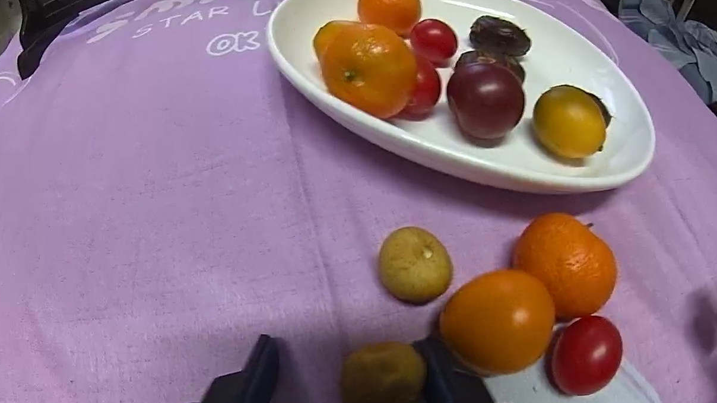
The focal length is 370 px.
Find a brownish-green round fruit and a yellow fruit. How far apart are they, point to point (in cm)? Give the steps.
Brownish-green round fruit: pixel (383, 378), depth ~ 10.1 cm
Yellow fruit: pixel (416, 268), depth ~ 11.8 cm
Gap across the image ~ 3.4 cm
Depth gap = 11.8 - 10.1 = 1.7 cm
Distance = sqrt(gap across the image**2 + depth gap**2) = sqrt(3.4**2 + 1.7**2) = 3.8 cm
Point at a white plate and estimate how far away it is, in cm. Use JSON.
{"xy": [561, 56], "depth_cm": 23.2}
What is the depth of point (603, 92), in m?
0.20
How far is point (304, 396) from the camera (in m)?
0.12
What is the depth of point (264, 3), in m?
0.26
